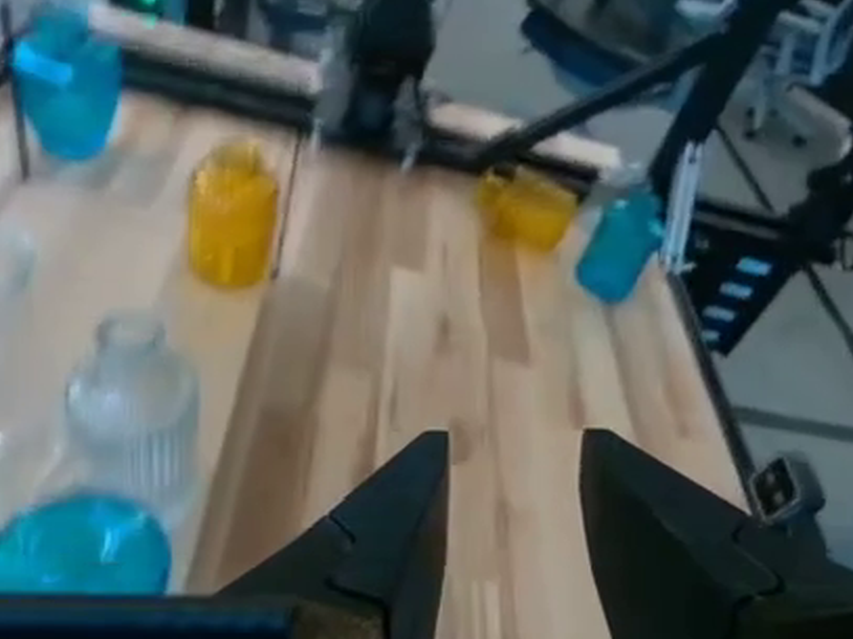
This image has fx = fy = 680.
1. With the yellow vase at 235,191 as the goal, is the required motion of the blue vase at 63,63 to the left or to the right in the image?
Right
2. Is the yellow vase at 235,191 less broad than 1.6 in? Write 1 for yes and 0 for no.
0
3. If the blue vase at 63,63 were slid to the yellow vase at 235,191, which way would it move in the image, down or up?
Down
